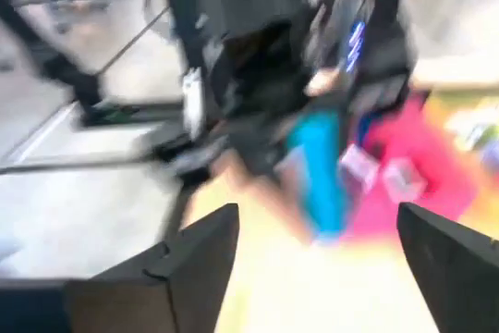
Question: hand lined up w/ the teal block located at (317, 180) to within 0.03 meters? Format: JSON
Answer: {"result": true}

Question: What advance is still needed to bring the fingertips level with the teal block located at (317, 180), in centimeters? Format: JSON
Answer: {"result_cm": 5.6}

